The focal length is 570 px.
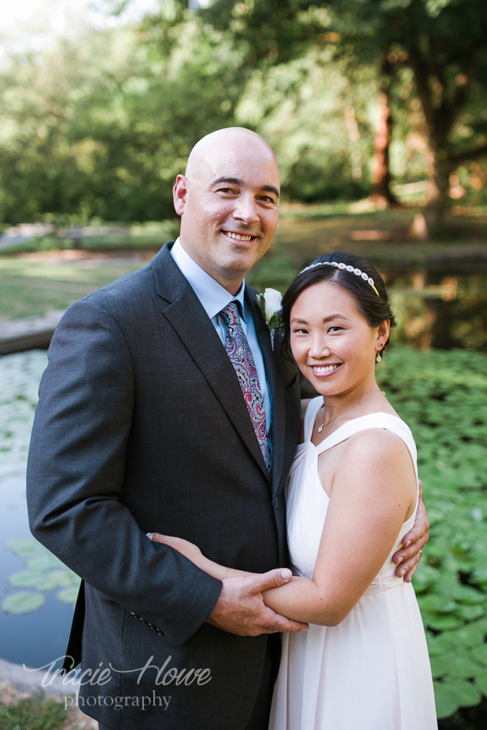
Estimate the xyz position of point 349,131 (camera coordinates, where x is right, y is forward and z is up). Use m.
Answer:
(4.63, 24.88, 10.19)

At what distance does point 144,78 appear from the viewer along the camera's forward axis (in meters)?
16.5

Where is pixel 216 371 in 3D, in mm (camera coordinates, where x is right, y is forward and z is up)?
(-71, 1497, -18)

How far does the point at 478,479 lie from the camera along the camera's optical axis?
4.32 m

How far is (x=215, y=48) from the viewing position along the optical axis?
48.1 feet

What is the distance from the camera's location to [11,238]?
70.1 ft

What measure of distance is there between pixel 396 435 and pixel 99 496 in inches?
29.9

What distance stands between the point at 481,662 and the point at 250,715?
1507mm

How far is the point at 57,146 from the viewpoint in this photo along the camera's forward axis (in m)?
17.5

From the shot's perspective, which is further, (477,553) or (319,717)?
(477,553)

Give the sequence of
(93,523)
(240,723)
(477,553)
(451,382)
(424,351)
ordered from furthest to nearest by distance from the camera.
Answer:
(424,351)
(451,382)
(477,553)
(240,723)
(93,523)

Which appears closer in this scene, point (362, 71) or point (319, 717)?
point (319, 717)

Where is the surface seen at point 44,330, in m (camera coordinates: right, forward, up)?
(-2.53, 7.25, 0.44)

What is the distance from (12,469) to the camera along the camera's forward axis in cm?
448

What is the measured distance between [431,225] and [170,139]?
9.35m

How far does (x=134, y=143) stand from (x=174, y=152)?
1368 mm

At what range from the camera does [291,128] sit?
76.9ft

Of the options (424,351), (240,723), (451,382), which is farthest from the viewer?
(424,351)

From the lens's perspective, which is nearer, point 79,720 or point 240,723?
point 240,723

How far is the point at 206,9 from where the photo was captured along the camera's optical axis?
42.5ft

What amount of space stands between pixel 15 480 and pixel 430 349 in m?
5.92

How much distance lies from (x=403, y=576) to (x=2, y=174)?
1945cm

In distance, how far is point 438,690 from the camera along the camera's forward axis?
246 cm
